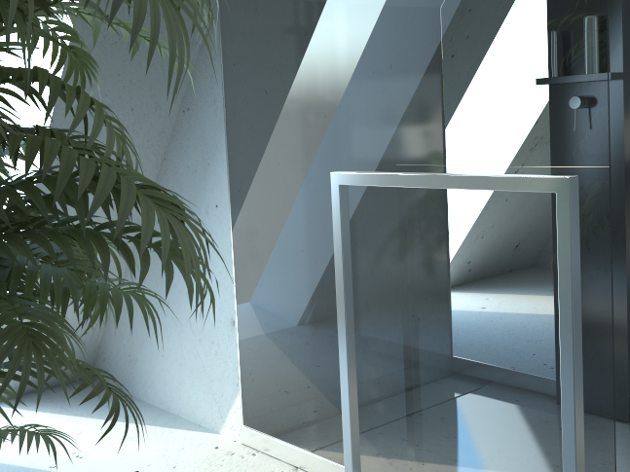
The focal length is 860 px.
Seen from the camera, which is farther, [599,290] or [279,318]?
[279,318]

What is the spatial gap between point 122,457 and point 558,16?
5.83 feet

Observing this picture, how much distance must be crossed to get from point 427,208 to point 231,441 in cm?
112

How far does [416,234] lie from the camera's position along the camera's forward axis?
2052mm

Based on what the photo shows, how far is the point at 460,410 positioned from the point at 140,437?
119 cm

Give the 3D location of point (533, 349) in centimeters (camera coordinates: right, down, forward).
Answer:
(45, 24, 186)

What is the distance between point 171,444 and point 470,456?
1.07 m

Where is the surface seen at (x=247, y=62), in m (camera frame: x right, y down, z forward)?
(-0.19, -0.49, 2.44)

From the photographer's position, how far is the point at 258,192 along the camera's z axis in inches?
97.5

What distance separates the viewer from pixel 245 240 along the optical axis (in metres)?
2.55

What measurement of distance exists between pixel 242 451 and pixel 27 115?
1.21 m

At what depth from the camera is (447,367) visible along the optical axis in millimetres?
2037

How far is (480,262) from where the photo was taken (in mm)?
1925

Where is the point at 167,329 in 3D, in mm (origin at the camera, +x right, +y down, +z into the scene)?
(-503, 320, 2944)

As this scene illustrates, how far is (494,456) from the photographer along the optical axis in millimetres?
1970

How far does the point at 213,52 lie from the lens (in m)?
2.55

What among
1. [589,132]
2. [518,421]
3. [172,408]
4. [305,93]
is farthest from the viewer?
[172,408]

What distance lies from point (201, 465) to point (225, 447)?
0.15 m

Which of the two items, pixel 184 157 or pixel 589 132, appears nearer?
pixel 589 132

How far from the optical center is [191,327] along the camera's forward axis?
9.29ft

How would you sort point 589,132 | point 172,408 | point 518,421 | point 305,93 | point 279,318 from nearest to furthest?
point 589,132 → point 518,421 → point 305,93 → point 279,318 → point 172,408

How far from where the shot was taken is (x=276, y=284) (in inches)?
97.3
